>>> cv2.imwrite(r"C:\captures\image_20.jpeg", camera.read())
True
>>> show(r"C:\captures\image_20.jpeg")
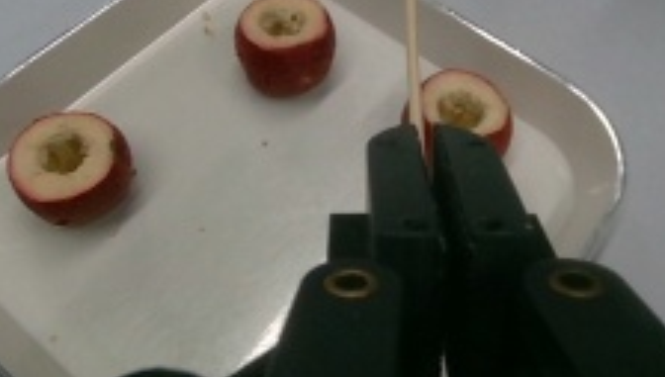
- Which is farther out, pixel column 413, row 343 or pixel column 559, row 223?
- pixel column 559, row 223
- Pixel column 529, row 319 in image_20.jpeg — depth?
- 6.9 cm
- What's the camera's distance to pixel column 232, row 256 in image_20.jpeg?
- 17.0 cm
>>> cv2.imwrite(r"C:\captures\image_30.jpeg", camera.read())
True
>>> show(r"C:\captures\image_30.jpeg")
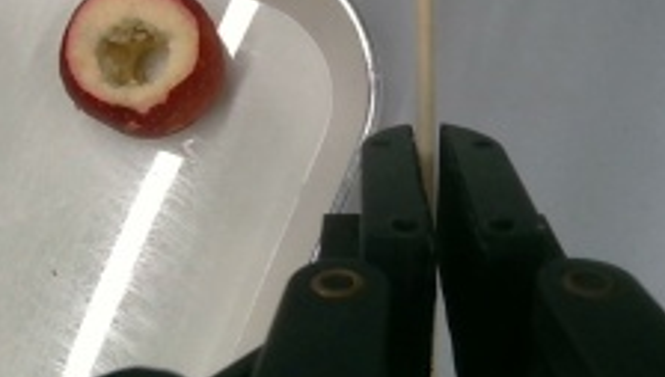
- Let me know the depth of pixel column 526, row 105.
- 14.4 cm
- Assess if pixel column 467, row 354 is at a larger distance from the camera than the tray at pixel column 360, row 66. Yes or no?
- no
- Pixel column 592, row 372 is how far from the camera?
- 5.6 cm
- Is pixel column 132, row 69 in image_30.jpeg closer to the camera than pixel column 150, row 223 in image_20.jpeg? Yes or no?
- yes
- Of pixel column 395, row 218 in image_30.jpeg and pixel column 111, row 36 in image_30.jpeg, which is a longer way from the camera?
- pixel column 111, row 36 in image_30.jpeg
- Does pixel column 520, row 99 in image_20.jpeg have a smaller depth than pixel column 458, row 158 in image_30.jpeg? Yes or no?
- no
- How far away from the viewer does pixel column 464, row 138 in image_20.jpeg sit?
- 9.6 cm
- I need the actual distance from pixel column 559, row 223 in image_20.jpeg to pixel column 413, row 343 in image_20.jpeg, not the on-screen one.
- 11.3 cm
